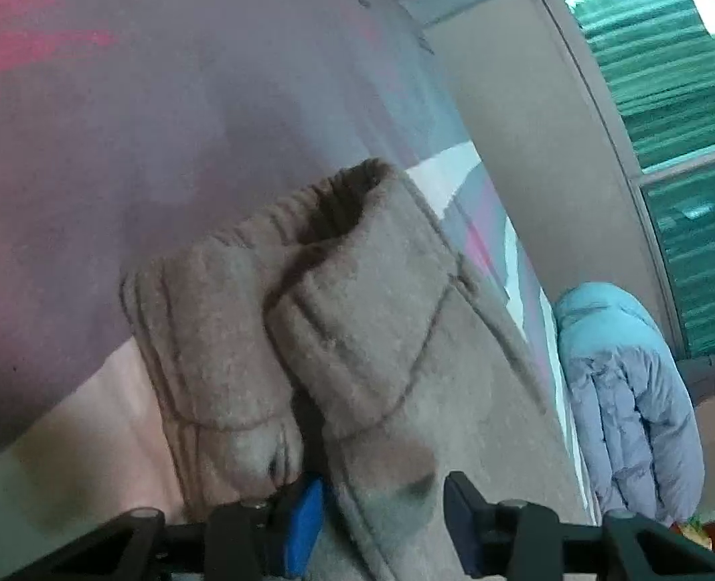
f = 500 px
Is the surface at 33,513 further back in the scene than the surface at 638,297? Return a boolean.

False

In terms of distance from the camera, does the surface at 227,561 exceed the surface at 325,333? Return a boolean.

False

Tell me which of the surface at 613,134 and the surface at 31,358 sits nearer to the lens.

The surface at 31,358

Estimate depth: the surface at 50,278. Give it in centimetres. Round it.

10 cm

Work out how far the surface at 613,134 is from the surface at 638,297. Give it in centimetres. Round it.

61 cm

Measure how far the surface at 33,513 and the surface at 31,358 are from each other. Give it in centimetres. Round it.

3 cm

Estimate the real-world distance between the surface at 325,333 and the surface at 50,278. Give it in centimetres. Round it.

7 cm

